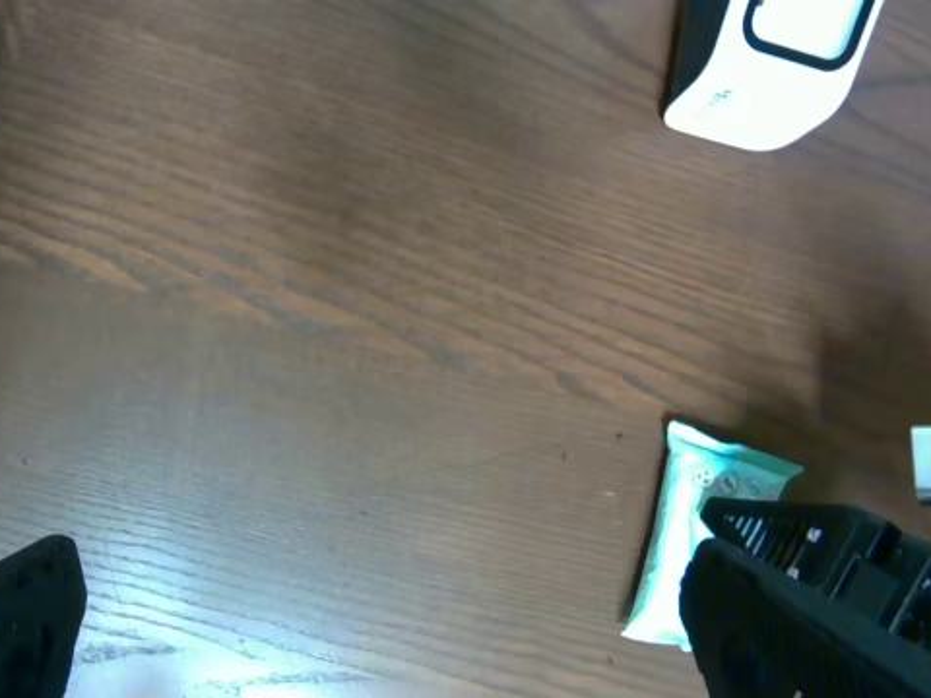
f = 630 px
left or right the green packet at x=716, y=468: Right
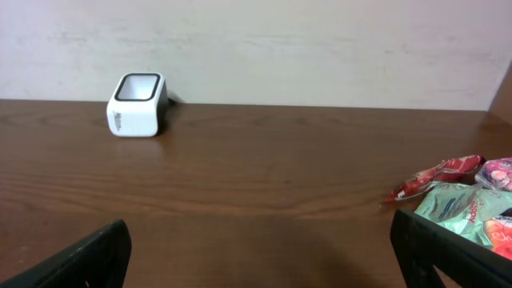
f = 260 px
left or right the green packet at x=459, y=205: Right
